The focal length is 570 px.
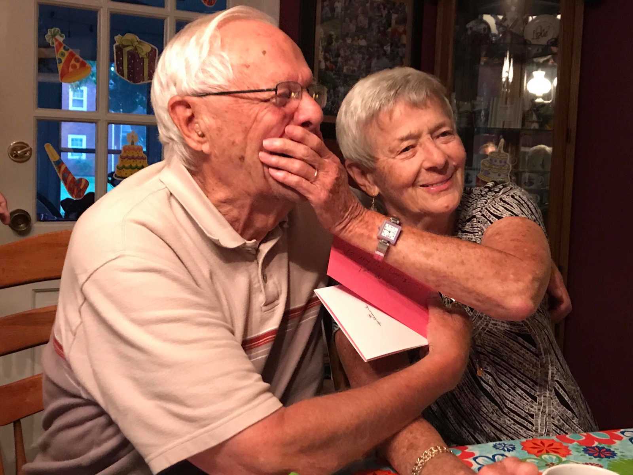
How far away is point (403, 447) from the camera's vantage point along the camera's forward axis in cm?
92

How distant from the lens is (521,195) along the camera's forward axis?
1.28 metres

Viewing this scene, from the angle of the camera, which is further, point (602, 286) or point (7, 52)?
point (602, 286)

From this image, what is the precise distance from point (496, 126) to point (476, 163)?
0.73 feet

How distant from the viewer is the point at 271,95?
102 cm

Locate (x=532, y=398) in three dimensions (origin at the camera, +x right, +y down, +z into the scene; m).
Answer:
(0.47, 0.35, 1.24)

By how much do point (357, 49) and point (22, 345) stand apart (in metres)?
2.34

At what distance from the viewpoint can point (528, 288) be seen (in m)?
1.03

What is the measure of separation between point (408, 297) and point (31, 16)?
219 cm

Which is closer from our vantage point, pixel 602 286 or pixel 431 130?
pixel 431 130

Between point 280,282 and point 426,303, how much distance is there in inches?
11.4

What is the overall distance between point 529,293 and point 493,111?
7.31 ft

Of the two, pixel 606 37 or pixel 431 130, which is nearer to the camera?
pixel 431 130

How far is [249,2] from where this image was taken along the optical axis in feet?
9.16

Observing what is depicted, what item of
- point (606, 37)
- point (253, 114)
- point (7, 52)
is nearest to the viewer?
point (253, 114)

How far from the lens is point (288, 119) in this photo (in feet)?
3.43

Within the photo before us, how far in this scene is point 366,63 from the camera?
3.10 m

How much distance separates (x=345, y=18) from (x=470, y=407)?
2319mm

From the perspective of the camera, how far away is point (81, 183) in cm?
260

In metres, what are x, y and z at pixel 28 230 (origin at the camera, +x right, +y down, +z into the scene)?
(-1.24, -0.03, 2.46)

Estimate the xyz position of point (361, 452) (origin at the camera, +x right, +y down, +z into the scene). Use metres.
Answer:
(0.07, 0.33, 0.88)

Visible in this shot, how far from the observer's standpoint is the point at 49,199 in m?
2.54

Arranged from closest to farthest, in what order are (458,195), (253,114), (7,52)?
(253,114), (458,195), (7,52)
